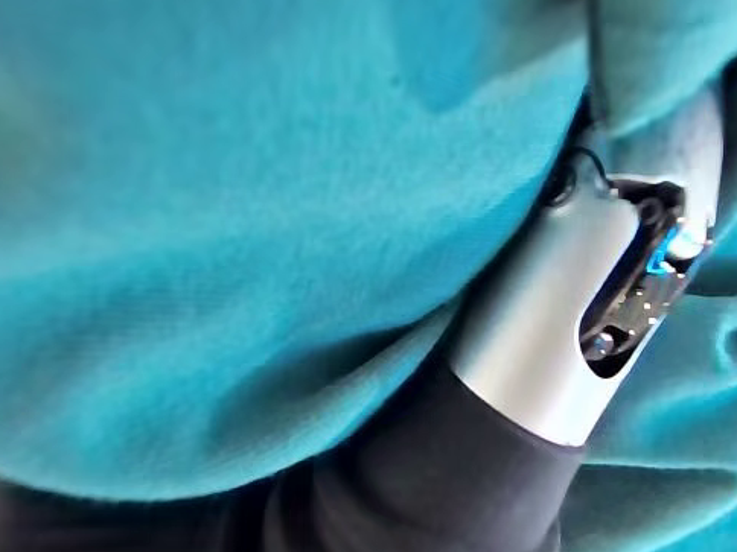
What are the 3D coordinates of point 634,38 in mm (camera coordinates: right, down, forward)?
(39, -35, 61)

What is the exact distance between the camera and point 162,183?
0.322ft

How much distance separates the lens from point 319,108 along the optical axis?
0.258ft

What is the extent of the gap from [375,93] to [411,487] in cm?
6.8

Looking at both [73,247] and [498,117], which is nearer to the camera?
[498,117]

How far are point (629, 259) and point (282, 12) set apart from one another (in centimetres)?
6.7

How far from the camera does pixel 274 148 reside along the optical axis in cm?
8.1

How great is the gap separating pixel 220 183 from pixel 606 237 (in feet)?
0.225

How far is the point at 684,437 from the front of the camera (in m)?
0.079

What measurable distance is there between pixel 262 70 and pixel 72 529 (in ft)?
0.465

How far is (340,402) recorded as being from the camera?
0.227 ft

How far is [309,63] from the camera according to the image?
0.242 feet

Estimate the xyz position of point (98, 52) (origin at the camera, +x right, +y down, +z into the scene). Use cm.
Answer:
(-4.8, -4.0, 8.7)

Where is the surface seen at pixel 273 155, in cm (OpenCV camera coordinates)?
(-1.6, -2.1, 8.2)

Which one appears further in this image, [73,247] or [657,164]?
[73,247]

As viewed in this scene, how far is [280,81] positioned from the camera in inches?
2.97

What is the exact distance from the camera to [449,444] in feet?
0.263

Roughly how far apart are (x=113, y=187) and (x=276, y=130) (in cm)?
3.8

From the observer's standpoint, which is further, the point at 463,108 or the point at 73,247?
the point at 73,247

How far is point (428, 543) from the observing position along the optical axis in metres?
0.082

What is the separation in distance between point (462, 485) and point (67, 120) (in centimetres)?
9.5
